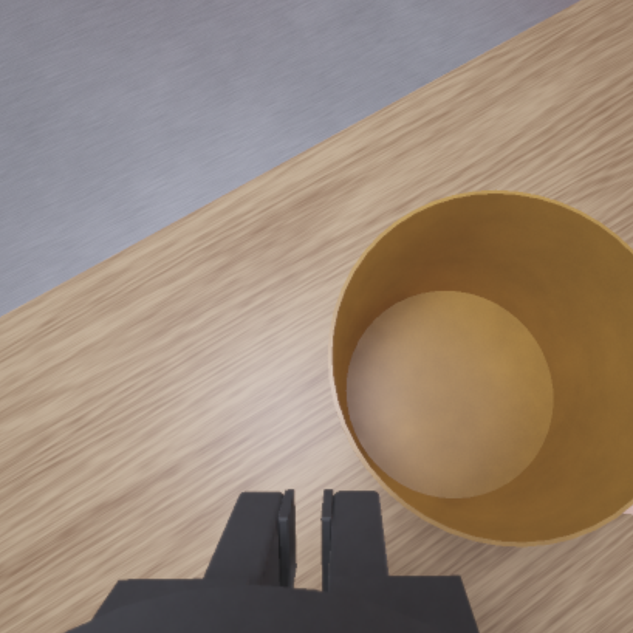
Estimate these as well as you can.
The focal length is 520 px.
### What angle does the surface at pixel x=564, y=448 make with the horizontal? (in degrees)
85

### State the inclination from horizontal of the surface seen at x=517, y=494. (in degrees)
85

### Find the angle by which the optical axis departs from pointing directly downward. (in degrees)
15

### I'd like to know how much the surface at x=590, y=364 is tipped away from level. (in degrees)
86

